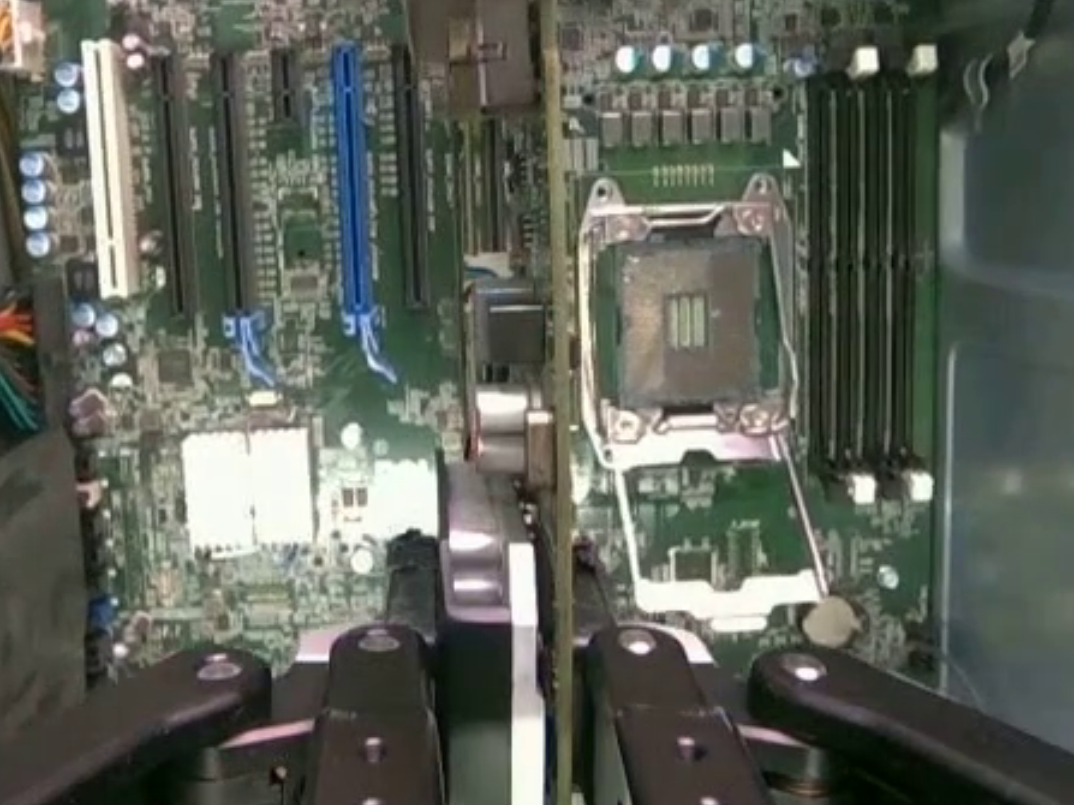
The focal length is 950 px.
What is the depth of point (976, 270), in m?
0.316
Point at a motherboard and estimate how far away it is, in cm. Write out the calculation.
Location: (270, 210)
Opposite edges: (34, 260), (930, 255)
Apparent span = √((930 − 34)² + (260 − 255)²) = 896 px
True span ≈ 31.7 cm
Depth = focal length × true span ÷ apparent span = 950 × 31.7 ÷ 896 = 33.6 cm
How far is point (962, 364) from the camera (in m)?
0.326
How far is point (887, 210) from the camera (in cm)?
33.3
